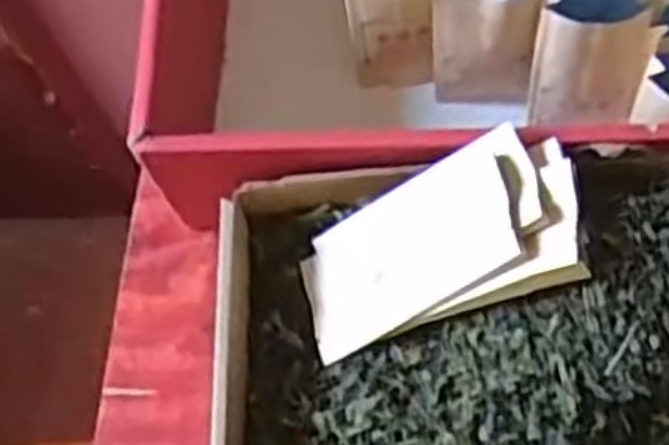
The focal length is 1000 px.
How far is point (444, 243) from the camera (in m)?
0.422
